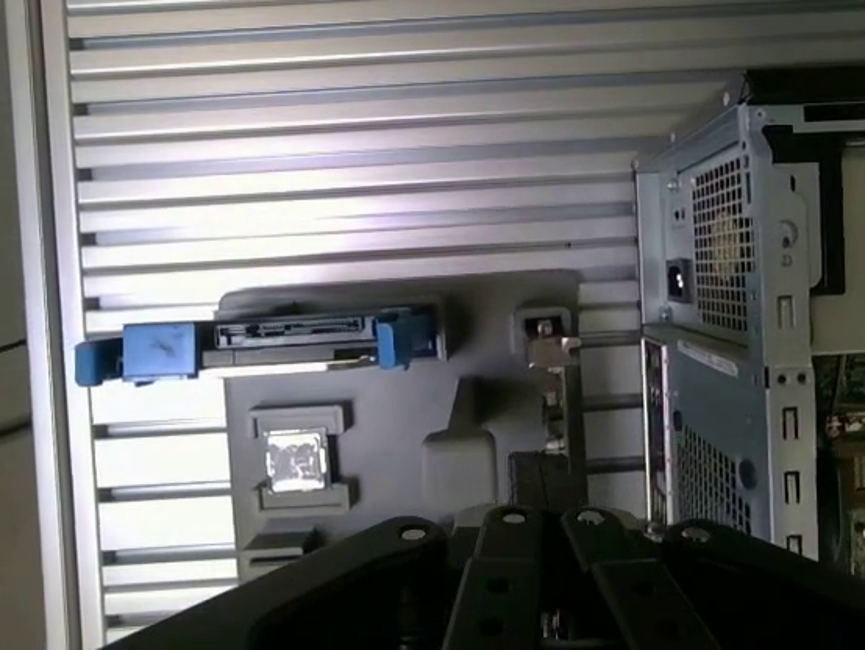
Question: Camera distance of the square silver processor at pixel (294,450)? Reply in plain English.
Answer: Around 0.360 m.

Question: What does the square silver processor at pixel (294,450) measure across? Reply in plain English.
Answer: About 0.036 m, judging by the image.

